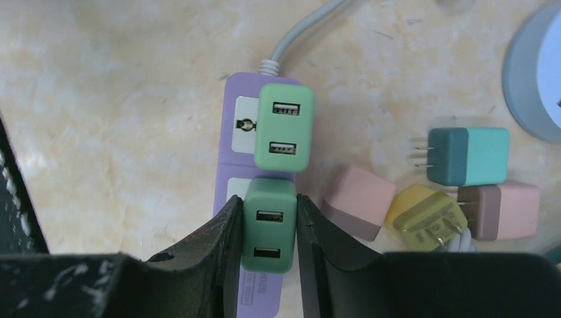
Can I get the width of the green USB plug at column 287, row 101?
=> ~24 mm.
Which one is more in the foreground, the green USB plug at column 287, row 101 or the purple socket strip?
=> The green USB plug.
What's the real length of the green USB plug at column 287, row 101, longest dimension?
=> ~39 mm.
